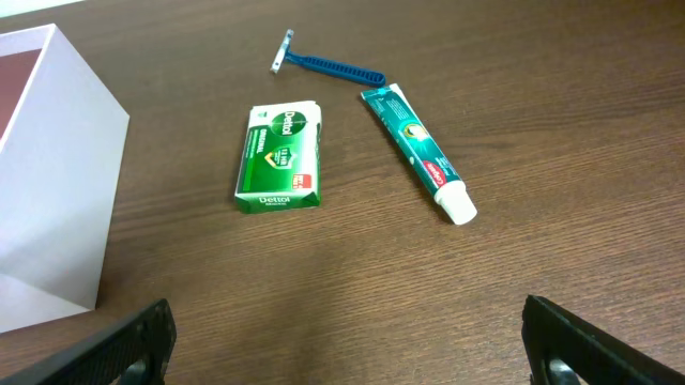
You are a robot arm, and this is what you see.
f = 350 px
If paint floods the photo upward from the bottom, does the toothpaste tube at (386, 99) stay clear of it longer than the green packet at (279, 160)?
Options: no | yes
yes

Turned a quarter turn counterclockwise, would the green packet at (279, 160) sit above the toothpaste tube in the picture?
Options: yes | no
no

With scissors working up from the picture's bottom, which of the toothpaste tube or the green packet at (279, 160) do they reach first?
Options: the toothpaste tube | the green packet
the green packet

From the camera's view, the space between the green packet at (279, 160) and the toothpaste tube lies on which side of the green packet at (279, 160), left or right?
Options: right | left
right

